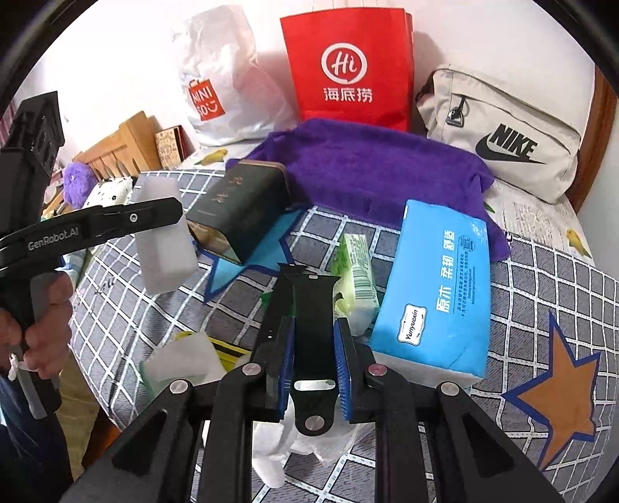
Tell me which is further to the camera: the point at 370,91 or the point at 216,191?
the point at 370,91

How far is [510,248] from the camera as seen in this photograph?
22.1 centimetres

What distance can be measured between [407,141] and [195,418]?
1.469 feet

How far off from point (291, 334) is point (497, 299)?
0.726ft

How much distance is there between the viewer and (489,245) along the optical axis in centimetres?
21.9

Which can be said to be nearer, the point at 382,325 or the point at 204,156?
the point at 382,325

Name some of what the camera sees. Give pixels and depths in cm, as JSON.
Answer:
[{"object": "black watch strap", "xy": [313, 329], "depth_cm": 11.6}]

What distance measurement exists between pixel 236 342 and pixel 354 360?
0.16m

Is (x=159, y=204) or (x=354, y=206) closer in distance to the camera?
(x=159, y=204)

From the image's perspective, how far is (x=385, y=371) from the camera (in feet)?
0.25

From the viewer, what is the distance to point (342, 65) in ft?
1.03

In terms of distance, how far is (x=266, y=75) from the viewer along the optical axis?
0.37 meters

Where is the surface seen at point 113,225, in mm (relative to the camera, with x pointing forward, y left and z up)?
(99, 116, 22)

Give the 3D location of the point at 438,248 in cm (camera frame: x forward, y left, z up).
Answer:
(17.4, -10.1, 1.2)

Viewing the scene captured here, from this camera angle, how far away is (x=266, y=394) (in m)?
0.07

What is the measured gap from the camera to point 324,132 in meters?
0.41

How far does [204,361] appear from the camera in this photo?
0.15 meters

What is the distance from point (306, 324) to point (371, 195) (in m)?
0.18
